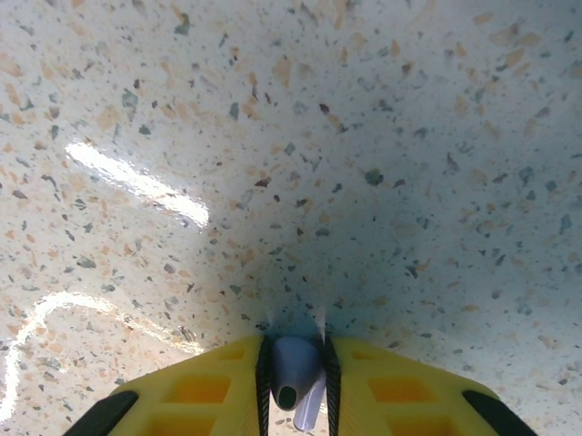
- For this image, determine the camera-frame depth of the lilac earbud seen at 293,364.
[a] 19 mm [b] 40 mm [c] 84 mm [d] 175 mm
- [c]
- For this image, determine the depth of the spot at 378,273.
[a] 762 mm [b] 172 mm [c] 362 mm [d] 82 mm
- [d]
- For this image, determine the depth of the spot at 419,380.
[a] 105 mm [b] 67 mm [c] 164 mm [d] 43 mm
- [b]
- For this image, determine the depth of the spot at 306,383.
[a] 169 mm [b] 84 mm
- [b]
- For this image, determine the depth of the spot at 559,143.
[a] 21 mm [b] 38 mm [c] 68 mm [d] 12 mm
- [c]
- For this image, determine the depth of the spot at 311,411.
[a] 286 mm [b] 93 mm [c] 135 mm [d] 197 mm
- [b]
